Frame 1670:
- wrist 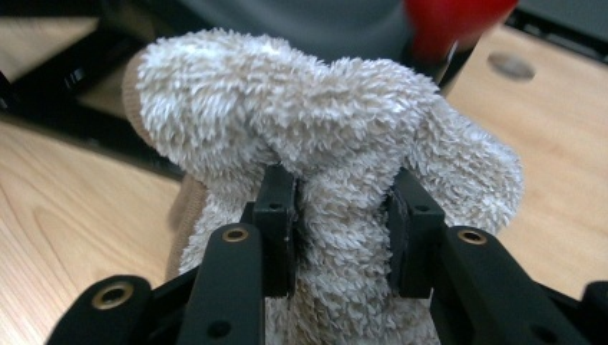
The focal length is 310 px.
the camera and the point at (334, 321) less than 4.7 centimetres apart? No
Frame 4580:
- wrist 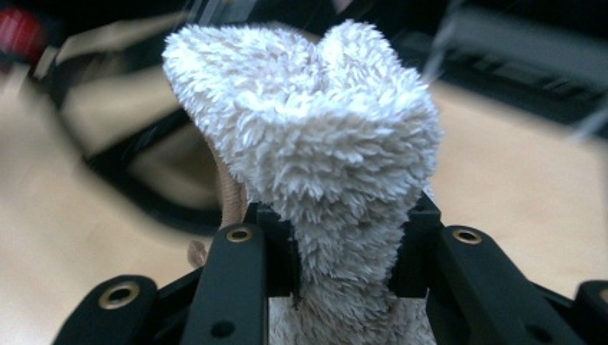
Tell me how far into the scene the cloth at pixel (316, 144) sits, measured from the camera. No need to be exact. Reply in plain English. The depth is 7 centimetres.
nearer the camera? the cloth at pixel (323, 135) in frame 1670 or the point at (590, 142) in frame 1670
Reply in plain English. The cloth at pixel (323, 135) in frame 1670 sits closer.
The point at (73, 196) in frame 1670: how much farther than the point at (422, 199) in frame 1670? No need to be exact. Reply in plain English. Just about 11 centimetres.
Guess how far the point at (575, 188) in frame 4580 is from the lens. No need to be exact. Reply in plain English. The point at (575, 188) in frame 4580 sits about 38 centimetres away.
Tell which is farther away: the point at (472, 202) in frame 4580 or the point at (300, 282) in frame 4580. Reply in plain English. That would be the point at (472, 202) in frame 4580.
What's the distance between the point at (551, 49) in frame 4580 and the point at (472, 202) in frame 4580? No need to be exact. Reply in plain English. ~150 centimetres
